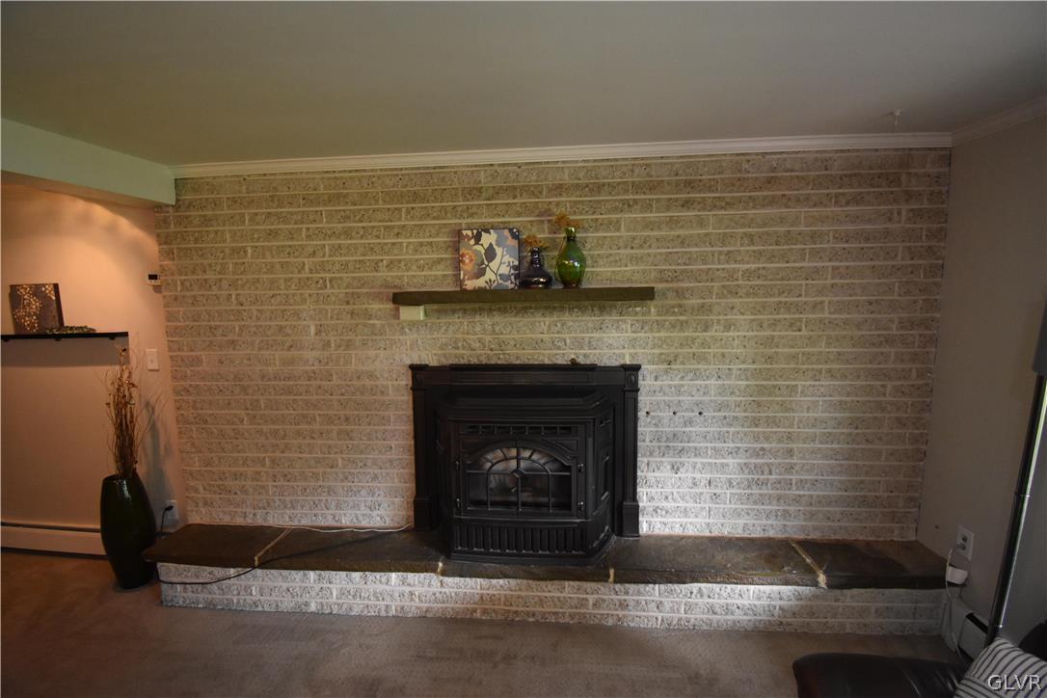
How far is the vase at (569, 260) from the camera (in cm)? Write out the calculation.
Edges: (571, 225), (571, 288)
Real size ≈ 28.9 cm
Size in pixels = 288 − 225 = 63 px
Focal length ≈ 440 px
Distance from the camera = focal length × real size ÷ size in pixels = 440 × 28.9 ÷ 63 = 201.8 cm
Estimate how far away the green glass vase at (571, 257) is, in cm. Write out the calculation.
Edges: (575, 227), (567, 288)
Real size ≈ 28.2 cm
Size in pixels = √((575 − 567)² + (288 − 227)²) = 62 px
Distance from the camera = focal length × real size ÷ size in pixels = 440 × 28.2 ÷ 62 = 200.1 cm
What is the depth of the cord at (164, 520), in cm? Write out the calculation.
Edges: (173, 503), (161, 535)
Real size ≈ 20.3 cm
Size in pixels = √((173 − 161)² + (535 − 503)²) = 34 px
Distance from the camera = focal length × real size ÷ size in pixels = 440 × 20.3 ÷ 34 = 262.7 cm
